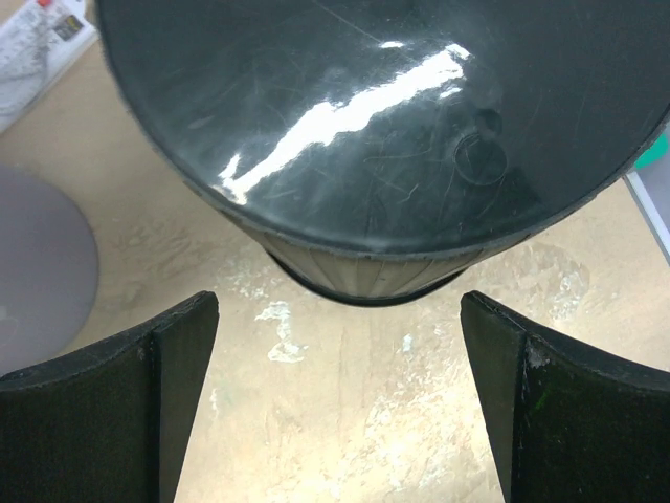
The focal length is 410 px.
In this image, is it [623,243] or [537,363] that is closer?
[537,363]

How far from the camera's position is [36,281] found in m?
0.310

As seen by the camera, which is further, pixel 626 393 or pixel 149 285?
pixel 149 285

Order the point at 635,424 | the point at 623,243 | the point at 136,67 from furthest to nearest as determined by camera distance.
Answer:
the point at 623,243 > the point at 136,67 > the point at 635,424

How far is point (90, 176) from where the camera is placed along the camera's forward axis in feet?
1.318

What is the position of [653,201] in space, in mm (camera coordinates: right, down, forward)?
(296, -53, 386)

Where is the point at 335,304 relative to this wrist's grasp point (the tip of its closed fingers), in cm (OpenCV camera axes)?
(-0.5, 2.8, 23.3)

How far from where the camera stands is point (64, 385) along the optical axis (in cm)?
7.0

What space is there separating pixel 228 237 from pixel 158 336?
29.8 cm

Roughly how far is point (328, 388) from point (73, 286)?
9.56 inches

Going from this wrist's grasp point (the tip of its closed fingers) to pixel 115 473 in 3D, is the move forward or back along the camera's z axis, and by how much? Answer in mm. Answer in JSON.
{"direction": "back", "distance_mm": 67}

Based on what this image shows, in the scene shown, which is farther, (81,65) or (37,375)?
(81,65)

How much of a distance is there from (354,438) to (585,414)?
33.1 cm

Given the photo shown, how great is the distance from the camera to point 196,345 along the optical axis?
5.01 inches

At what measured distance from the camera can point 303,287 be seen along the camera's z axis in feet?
1.263

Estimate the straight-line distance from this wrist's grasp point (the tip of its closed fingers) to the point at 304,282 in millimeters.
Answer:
236

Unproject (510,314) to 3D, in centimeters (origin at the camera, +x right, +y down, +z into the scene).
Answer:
(4.9, 1.7, 11.9)

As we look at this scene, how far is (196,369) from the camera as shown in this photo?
12.8cm

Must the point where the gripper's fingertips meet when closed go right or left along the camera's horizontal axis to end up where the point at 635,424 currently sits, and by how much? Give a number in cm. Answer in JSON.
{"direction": "right", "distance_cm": 4.6}

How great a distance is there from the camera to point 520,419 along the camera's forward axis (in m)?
0.101

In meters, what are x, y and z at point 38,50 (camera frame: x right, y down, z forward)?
(-0.306, -0.207, 0.409)

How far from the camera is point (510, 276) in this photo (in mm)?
377

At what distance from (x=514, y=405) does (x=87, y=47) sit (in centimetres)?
49.5

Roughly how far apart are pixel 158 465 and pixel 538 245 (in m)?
0.364

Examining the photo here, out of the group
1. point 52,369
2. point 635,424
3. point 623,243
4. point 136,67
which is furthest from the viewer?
point 623,243

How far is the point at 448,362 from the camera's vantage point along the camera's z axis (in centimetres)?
37.5

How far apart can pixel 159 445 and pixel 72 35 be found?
18.40 inches
